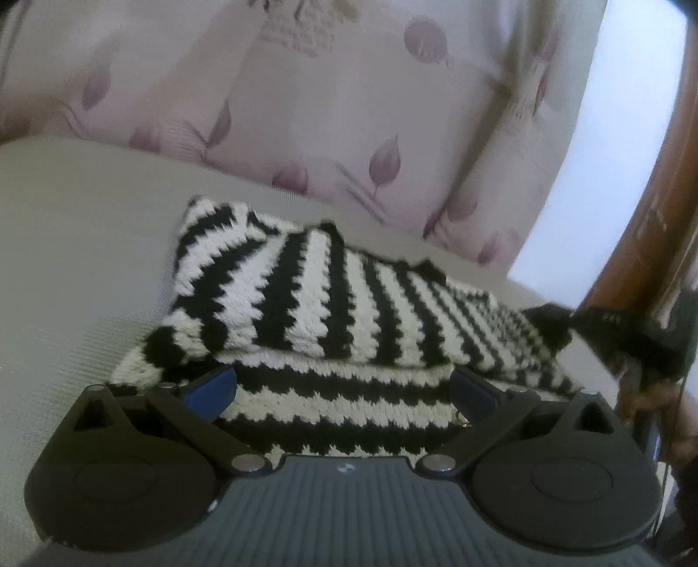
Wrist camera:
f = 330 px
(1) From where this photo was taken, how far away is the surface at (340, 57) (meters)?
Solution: It's roughly 0.385 meters from the lens.
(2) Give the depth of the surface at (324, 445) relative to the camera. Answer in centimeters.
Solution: 15.9 centimeters.
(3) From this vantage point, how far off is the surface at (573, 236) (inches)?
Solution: The camera is 27.1 inches from the surface at (573, 236).
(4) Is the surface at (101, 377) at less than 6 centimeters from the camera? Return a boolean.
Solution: False
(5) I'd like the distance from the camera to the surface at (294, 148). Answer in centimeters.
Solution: Roughly 47.0 centimeters from the viewpoint.
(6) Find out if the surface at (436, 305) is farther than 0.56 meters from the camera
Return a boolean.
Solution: False
